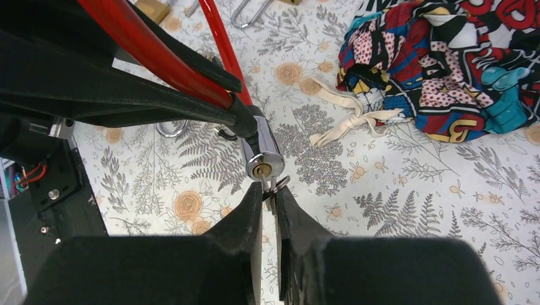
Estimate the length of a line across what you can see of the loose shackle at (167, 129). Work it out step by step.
Actual span ≈ 4.5 cm
Edge pixels: (156, 130), (185, 128)
Span in the image = √((185 − 156)² + (130 − 128)²) = 29 px
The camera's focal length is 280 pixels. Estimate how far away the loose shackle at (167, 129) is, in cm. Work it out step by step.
Distance = focal length × actual span / span in the image = 280 × 4.5 / 29 = 43.4 cm
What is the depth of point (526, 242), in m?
0.291
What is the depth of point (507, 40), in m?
0.328
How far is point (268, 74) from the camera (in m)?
0.417
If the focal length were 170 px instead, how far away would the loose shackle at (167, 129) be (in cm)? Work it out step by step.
Distance = focal length × actual span / span in the image = 170 × 4.5 / 29 = 26.4 cm
